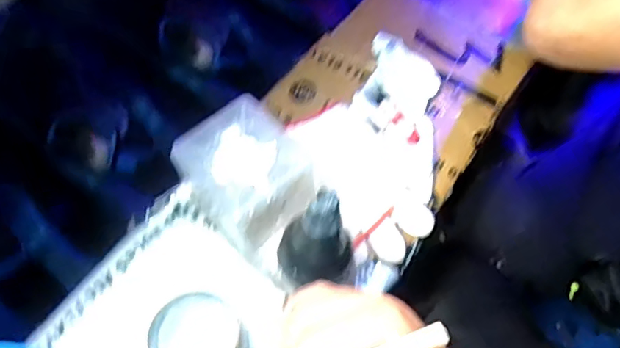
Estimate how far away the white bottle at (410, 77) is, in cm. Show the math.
Endpoints: (371, 42), (436, 94)
Physical size ≈ 10.1 cm
Size in pixels = √((436 - 371)² + (94 - 42)²) = 83 px
Focal length ≈ 520 px
Depth = focal length × physical size / size in pixels = 520 × 10.1 / 83 = 63.3 cm
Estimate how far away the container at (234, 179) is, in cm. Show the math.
Endpoints: (202, 121), (291, 218)
Physical size ≈ 13.2 cm
Size in pixels = √((291 - 202)² + (218 - 121)²) = 132 px
Depth = focal length × physical size / size in pixels = 520 × 13.2 / 132 = 52.0 cm
